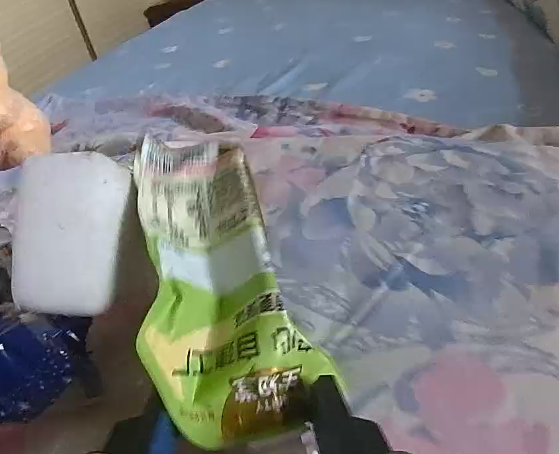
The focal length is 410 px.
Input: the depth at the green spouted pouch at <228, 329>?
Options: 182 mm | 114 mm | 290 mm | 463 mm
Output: 114 mm
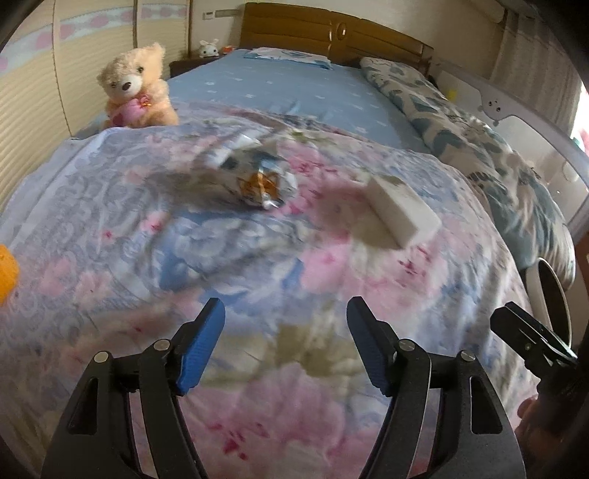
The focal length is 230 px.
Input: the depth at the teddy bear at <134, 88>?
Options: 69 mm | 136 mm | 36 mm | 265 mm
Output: 265 mm
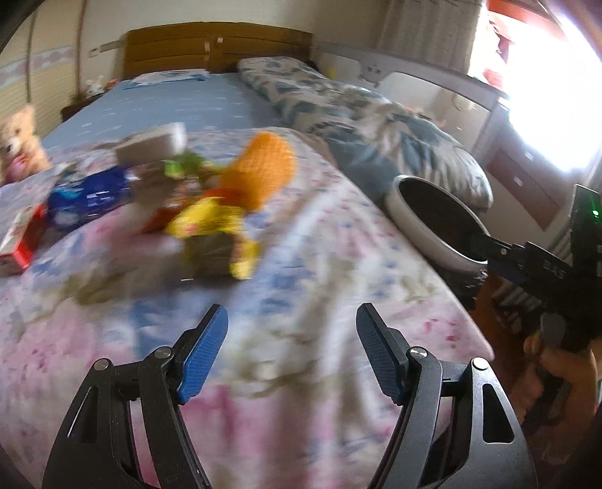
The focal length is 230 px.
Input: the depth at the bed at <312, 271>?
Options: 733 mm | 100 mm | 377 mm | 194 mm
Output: 194 mm
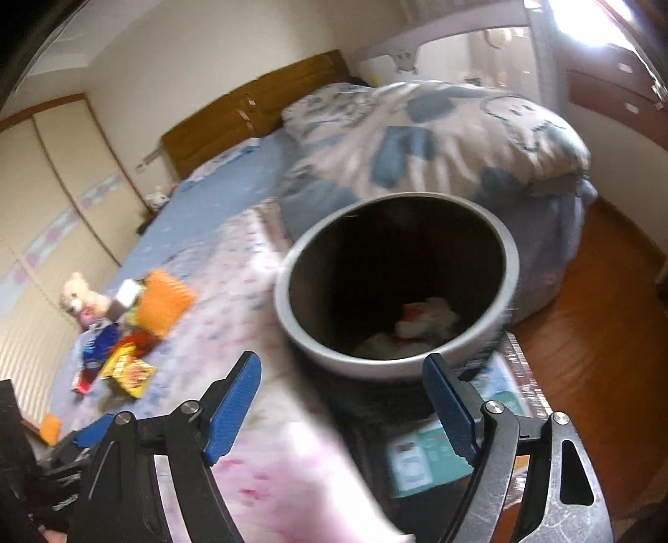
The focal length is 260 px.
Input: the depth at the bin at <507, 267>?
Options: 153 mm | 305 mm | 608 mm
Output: 153 mm
